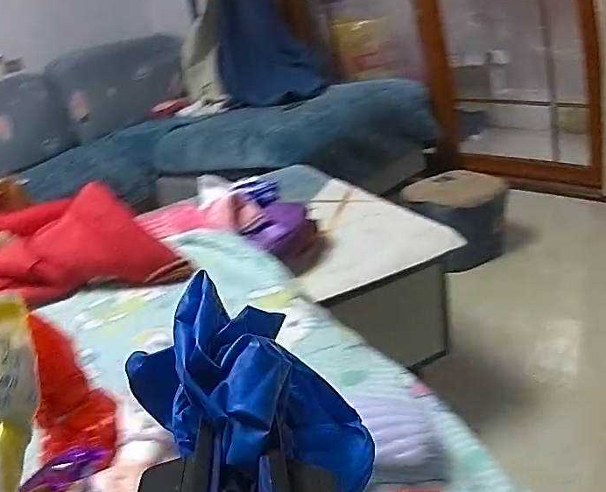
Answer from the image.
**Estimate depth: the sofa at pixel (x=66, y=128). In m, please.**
2.67

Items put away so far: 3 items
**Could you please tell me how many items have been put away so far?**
3 items

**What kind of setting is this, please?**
A living room with a sofa.

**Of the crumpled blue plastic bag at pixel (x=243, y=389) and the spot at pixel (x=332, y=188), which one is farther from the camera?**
spot at pixel (x=332, y=188)

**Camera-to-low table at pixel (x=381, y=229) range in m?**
1.01

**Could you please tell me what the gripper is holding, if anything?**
A crumpled blue piece of thin material.

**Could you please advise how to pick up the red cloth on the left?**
Pinch a raised fold and lift gently.

